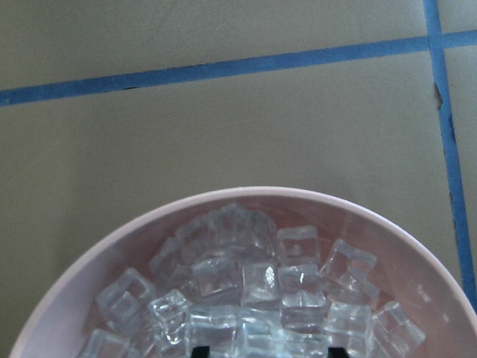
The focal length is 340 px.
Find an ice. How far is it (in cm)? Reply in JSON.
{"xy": [297, 244], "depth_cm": 18.4}
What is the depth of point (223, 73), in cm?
23.1
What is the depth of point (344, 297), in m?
0.179
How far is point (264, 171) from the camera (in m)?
0.234
